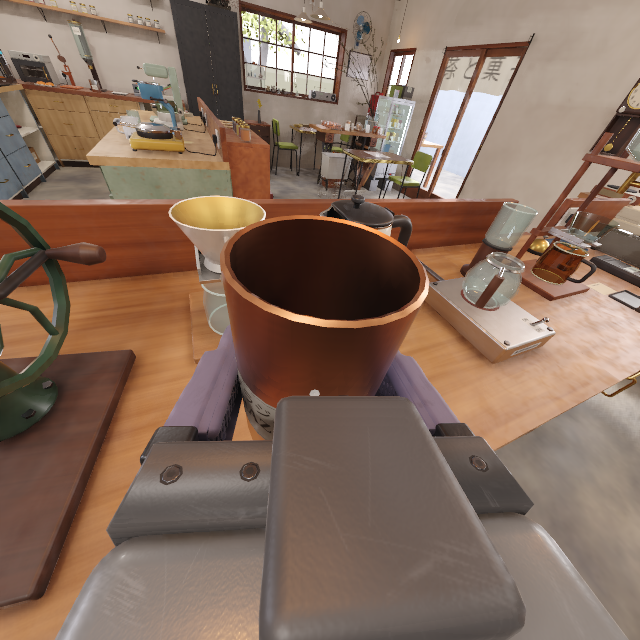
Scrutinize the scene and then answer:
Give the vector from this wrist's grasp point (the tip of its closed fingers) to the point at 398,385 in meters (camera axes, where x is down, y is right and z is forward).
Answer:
(0.013, 0.042, -0.046)

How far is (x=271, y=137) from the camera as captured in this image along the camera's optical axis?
4667 mm

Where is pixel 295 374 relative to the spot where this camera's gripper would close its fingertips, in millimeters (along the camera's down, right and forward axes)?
(1, -1, -78)

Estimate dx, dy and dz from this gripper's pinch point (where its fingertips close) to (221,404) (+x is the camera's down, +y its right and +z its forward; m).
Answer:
(0.015, -0.029, -0.066)

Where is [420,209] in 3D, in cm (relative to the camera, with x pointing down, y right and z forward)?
(-34.1, 31.0, 76.6)

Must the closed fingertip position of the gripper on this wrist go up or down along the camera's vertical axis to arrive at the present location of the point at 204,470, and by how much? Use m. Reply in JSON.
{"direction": "down", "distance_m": 0.020}

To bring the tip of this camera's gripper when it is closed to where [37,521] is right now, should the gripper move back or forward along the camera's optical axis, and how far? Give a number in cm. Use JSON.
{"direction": "forward", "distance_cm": 8.8}

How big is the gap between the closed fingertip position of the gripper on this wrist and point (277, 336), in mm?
88

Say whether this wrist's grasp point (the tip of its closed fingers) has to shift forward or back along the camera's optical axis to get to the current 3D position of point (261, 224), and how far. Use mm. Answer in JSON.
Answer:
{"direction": "back", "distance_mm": 54}

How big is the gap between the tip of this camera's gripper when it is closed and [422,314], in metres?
0.52

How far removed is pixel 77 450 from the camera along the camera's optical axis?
0.962 feet

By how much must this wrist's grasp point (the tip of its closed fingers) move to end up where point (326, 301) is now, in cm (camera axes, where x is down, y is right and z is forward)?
(-2.7, 1.1, -1.0)

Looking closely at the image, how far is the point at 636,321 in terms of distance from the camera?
703 mm

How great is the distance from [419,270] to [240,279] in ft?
0.23

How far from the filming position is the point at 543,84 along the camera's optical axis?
2.61 metres

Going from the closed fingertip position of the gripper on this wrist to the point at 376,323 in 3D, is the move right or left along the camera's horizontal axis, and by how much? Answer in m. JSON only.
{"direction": "right", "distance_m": 0.022}

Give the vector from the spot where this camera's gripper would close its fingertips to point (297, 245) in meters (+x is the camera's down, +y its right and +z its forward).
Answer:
(-0.053, -0.004, -0.036)

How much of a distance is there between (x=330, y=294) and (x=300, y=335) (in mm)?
80

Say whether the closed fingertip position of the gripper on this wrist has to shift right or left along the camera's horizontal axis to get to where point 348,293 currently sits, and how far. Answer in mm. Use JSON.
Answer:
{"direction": "right", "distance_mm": 23}

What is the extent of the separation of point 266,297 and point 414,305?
80mm
